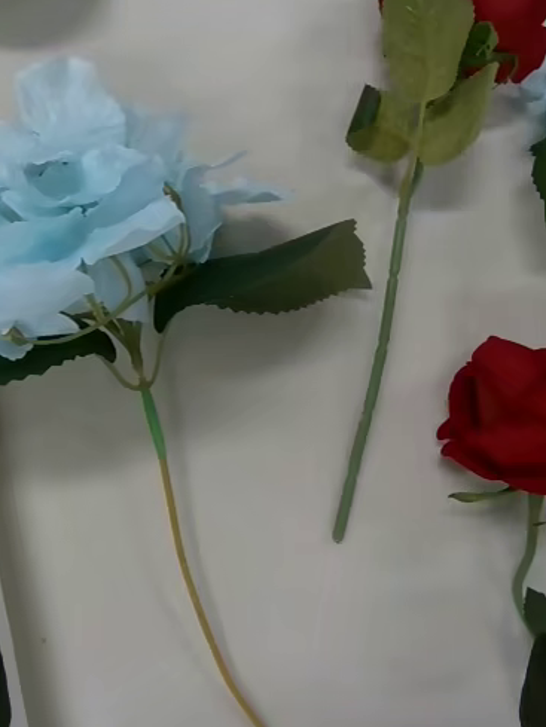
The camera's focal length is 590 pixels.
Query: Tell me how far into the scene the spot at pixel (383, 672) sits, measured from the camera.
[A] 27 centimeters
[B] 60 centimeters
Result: [A] 27 centimeters
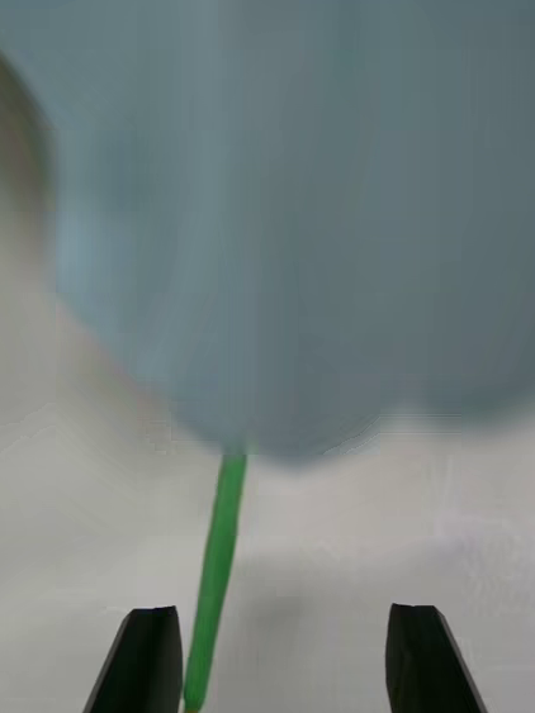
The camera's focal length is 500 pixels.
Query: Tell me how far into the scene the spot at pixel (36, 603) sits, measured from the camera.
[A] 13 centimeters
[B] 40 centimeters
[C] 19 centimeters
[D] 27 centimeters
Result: [A] 13 centimeters
